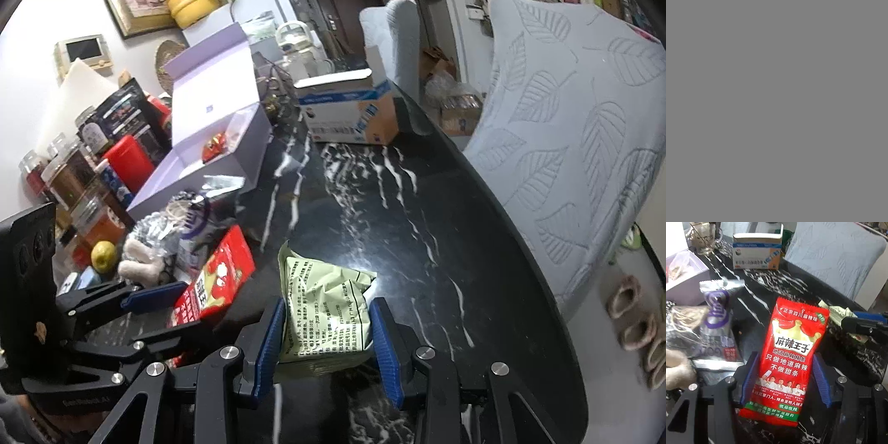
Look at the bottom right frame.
The estimated width of the red printed snack packet seen at x=793, y=358 is 49 mm.
Seen from the camera, the red printed snack packet seen at x=793, y=358 lies at a depth of 115 mm.
